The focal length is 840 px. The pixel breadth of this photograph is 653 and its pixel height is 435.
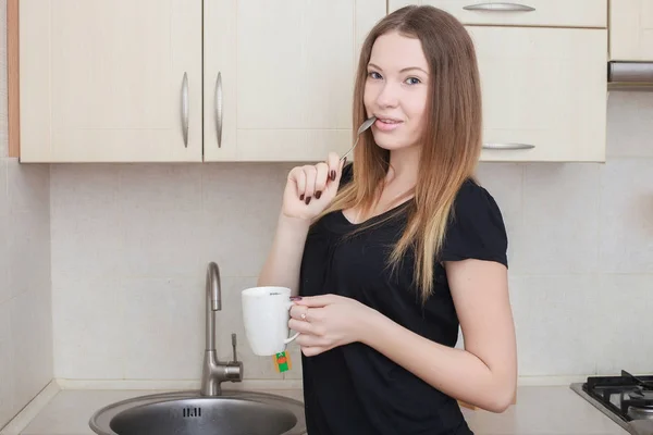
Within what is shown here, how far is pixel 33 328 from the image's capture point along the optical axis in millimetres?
2051

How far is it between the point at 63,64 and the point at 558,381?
1.51m

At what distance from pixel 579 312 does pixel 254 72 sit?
1.12 meters

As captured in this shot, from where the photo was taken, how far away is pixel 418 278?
137 cm

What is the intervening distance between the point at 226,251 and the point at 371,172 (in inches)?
30.2

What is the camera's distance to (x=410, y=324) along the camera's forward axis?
1.41m

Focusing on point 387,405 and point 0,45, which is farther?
point 0,45

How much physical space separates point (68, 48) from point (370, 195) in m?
0.79

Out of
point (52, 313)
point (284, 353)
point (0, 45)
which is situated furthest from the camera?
point (52, 313)

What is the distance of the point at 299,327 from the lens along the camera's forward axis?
1303 millimetres

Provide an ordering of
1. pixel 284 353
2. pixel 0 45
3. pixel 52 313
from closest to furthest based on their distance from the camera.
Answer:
pixel 284 353 → pixel 0 45 → pixel 52 313

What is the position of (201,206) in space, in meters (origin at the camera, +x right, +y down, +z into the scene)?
(-0.33, -0.03, 2.23)

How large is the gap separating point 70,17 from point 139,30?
0.15 meters

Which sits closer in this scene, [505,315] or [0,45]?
[505,315]

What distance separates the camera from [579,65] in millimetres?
1890

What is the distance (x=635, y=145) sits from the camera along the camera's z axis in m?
2.29

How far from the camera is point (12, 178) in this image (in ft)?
6.20

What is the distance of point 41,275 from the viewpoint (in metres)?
2.12

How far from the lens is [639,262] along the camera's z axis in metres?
2.30

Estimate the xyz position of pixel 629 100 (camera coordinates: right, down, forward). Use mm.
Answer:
(817, -315, 2275)

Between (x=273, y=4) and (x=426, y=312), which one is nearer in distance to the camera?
(x=426, y=312)

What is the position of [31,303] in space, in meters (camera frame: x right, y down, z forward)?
(-0.71, 0.21, 2.03)

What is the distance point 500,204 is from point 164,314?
0.94 meters
